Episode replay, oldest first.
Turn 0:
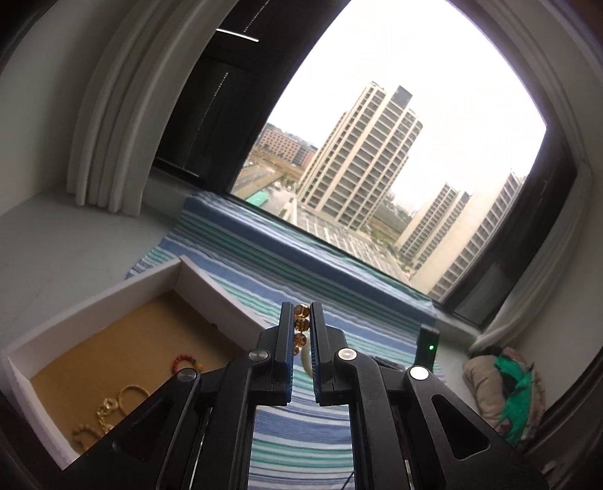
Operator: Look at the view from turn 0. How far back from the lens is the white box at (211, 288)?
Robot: 46.3 centimetres.
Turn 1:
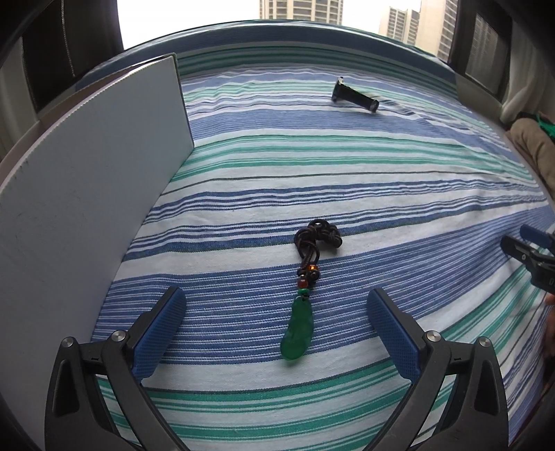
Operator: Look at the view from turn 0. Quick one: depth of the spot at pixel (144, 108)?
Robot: 45.6 centimetres.
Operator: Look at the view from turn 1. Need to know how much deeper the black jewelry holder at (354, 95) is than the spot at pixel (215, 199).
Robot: 9.0 centimetres.
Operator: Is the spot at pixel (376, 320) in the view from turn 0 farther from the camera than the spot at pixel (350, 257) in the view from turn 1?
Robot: Yes.
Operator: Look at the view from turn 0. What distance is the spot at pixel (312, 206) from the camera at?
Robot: 89.9 centimetres.
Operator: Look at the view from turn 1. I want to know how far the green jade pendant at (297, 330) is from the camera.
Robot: 9.1 centimetres.
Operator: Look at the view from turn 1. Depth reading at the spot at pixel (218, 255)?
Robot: 12.1 centimetres.
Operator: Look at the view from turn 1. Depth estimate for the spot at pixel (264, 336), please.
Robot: 9.7 centimetres.
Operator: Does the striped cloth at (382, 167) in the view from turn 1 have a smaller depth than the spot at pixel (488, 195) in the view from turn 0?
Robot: Yes.
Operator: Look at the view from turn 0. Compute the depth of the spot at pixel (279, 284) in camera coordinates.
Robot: 76.9 centimetres.
